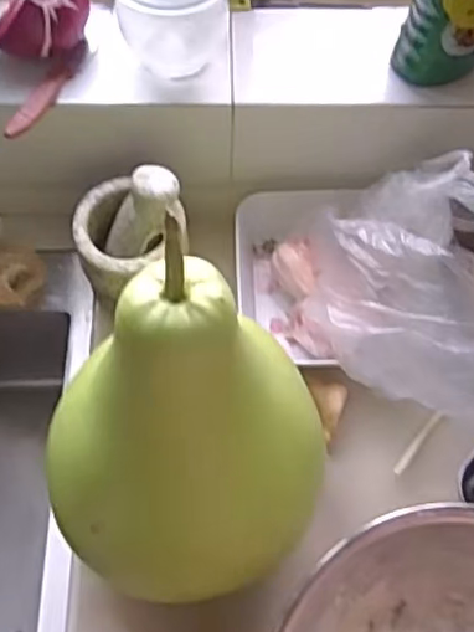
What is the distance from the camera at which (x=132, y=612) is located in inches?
24.93

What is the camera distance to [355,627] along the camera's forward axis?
0.643 metres

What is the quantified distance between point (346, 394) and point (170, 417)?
0.928 ft

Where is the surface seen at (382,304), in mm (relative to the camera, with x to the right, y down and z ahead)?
(118, -10, 585)

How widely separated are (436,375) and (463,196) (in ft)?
0.507

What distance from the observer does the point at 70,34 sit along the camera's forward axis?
62.7cm

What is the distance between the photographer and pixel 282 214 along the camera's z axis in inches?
29.60

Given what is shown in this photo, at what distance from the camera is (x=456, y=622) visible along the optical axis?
647 millimetres

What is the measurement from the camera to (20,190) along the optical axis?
860mm

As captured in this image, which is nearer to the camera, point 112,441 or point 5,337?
point 112,441

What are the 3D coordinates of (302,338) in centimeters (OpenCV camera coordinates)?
(6.3, 2.0, 70.4)

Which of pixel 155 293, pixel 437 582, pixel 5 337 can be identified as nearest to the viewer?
pixel 155 293

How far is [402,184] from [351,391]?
0.653 feet

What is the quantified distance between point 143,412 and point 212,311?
0.078 metres

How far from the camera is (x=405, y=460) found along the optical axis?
67.7cm

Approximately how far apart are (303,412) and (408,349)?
5.48 inches

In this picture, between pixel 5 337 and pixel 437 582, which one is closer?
pixel 437 582

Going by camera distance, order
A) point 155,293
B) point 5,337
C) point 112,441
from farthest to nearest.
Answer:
point 5,337 > point 112,441 > point 155,293

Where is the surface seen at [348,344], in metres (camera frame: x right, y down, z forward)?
(0.096, 0.023, 0.627)

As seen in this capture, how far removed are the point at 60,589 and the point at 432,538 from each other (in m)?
0.310

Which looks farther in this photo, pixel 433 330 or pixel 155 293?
pixel 433 330

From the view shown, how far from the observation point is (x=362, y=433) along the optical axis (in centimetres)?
68.4

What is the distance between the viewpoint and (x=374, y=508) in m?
0.676
